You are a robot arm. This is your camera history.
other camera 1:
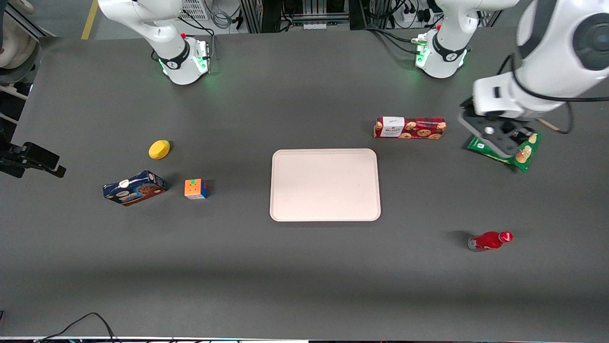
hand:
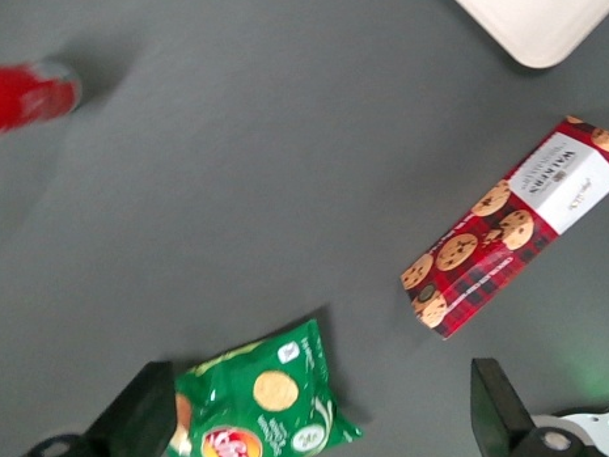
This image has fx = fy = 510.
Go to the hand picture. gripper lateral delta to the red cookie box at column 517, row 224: 6.2 inches right
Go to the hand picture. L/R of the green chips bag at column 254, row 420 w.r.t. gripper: left
